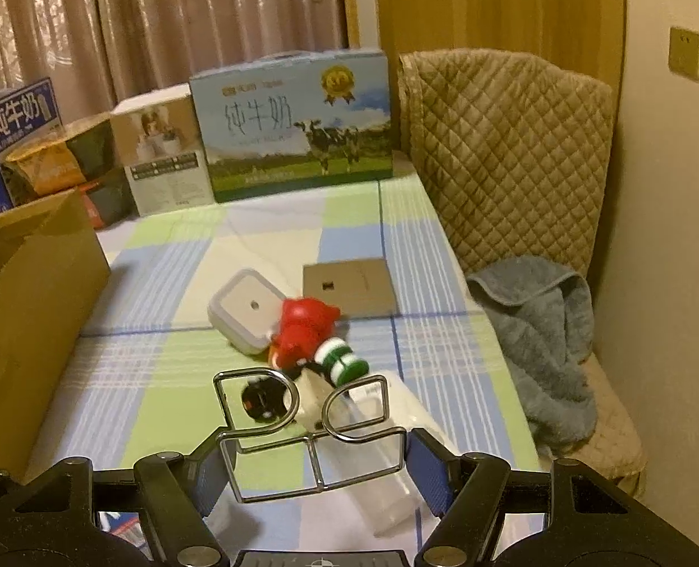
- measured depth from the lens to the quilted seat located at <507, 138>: 68.3 centimeters.
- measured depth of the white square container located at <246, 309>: 35.7 centimeters.
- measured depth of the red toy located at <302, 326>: 34.4 centimeters.
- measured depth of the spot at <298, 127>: 57.2 centimeters.
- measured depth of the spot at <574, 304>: 74.1 centimeters.
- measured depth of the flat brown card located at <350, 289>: 41.5 centimeters.
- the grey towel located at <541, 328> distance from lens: 68.8 centimeters.
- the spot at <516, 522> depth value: 20.5 centimeters.
